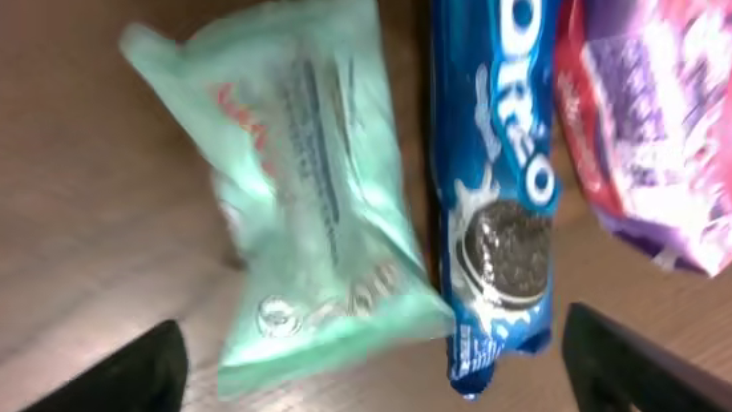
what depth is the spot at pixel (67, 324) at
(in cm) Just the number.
14.8
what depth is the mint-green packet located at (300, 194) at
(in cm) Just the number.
13.1
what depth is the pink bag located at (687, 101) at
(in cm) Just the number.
14.1
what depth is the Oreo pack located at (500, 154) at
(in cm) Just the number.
14.6
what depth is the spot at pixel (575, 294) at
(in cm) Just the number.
21.6
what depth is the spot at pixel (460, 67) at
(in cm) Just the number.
14.2
